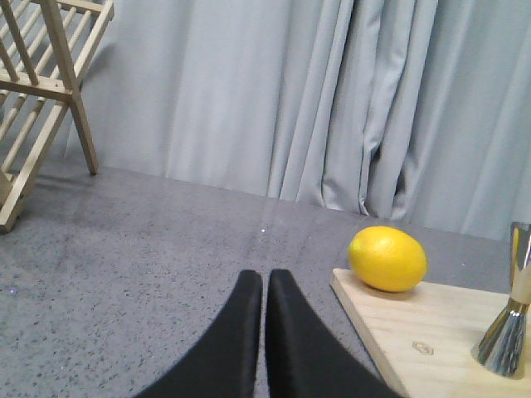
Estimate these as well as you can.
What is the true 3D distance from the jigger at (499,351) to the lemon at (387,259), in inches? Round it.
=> approximately 5 inches
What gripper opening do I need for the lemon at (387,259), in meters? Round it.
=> approximately 0.08 meters
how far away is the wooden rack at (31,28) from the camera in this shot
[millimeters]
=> approximately 632 millimeters
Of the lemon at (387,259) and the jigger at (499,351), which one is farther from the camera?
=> the lemon
